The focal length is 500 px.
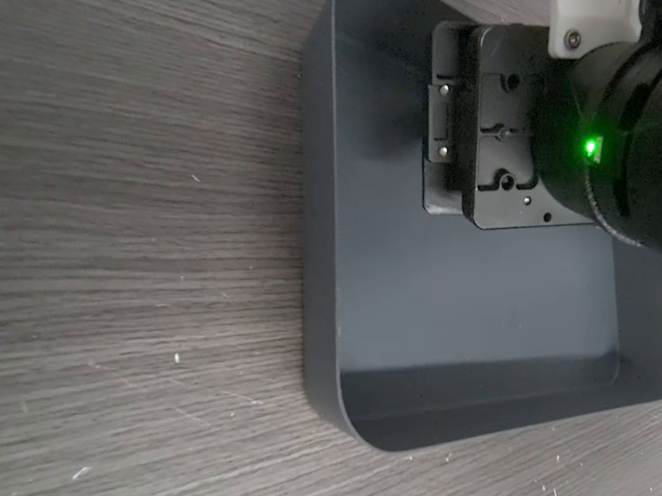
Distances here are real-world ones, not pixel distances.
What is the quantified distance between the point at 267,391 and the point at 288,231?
0.06 m

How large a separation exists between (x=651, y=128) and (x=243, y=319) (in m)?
0.16

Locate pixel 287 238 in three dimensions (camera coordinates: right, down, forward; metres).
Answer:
(-0.016, -0.003, 0.227)

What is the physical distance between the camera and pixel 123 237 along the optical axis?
19.6 centimetres

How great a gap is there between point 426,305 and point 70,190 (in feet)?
0.50

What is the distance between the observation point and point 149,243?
0.20 m

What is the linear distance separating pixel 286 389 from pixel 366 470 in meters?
0.05

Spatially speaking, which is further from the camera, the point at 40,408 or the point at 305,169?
the point at 305,169

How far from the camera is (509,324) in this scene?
0.28m

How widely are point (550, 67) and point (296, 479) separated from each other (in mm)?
175

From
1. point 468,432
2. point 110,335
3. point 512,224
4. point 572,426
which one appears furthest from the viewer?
point 572,426

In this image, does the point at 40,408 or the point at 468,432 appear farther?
the point at 468,432

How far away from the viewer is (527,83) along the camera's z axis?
0.16 metres

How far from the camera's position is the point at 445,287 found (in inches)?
10.35

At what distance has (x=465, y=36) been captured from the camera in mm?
171

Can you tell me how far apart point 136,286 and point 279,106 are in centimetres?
9.3

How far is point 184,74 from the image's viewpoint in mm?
218

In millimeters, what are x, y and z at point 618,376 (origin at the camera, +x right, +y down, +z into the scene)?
(210, 87, 329)

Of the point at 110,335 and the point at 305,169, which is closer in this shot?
the point at 110,335

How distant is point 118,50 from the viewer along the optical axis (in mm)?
208

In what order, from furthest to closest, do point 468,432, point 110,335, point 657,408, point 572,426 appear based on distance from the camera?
point 657,408, point 572,426, point 468,432, point 110,335

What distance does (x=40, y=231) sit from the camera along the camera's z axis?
18.5 cm

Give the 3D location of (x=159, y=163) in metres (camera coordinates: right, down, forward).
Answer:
(-0.059, -0.028, 0.207)
